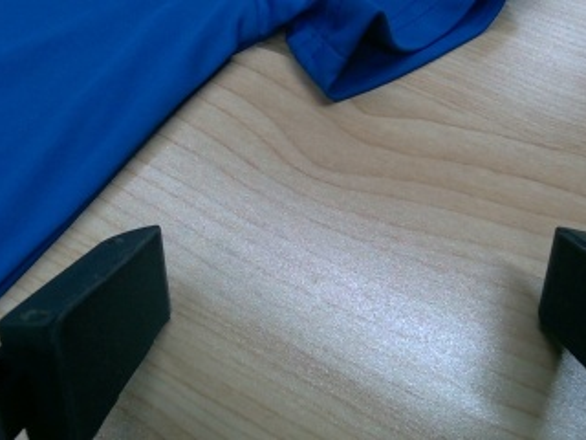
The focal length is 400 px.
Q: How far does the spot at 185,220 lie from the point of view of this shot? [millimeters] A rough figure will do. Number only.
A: 113
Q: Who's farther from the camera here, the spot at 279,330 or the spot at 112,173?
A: spot at 112,173
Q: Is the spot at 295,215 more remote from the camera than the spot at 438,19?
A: no
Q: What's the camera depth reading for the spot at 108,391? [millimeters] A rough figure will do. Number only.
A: 67
